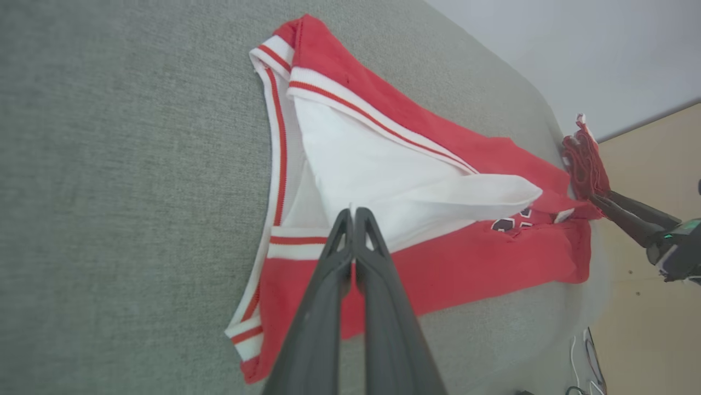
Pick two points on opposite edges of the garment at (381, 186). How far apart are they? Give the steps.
Physical span: about 20.3 cm
Opposite edges: (336, 39), (420, 314)
Span in pixels = sqrt((420 - 336)^2 + (314 - 39)^2) = 288 px
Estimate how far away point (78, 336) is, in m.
0.097
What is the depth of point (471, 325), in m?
0.223
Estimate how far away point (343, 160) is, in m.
0.168
